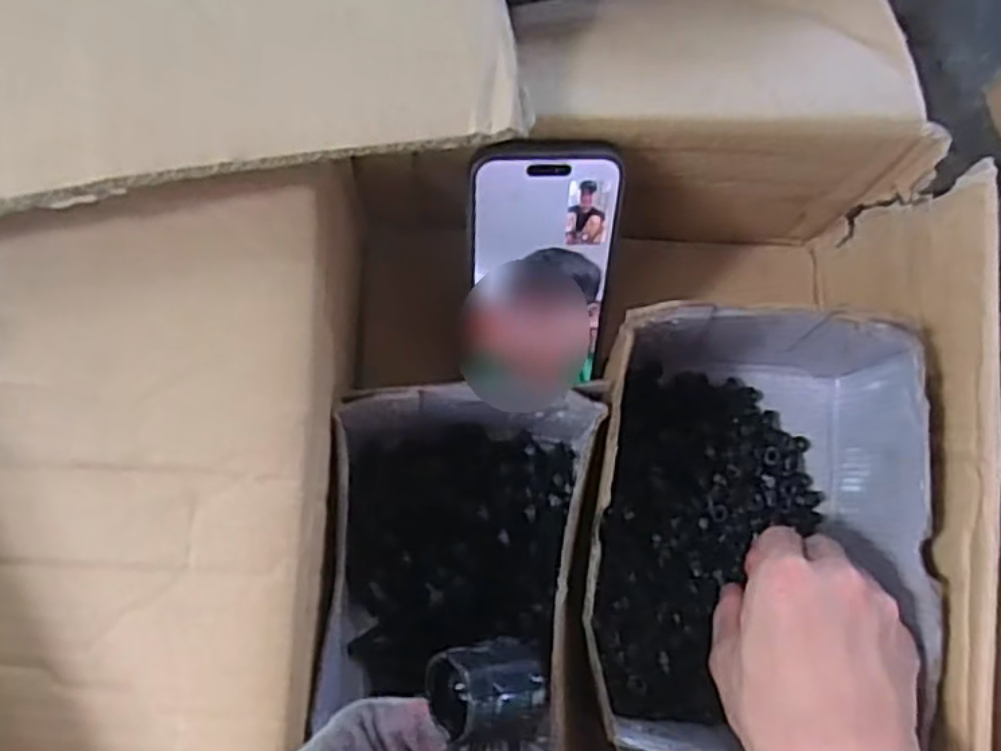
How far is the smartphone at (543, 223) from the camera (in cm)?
41.5
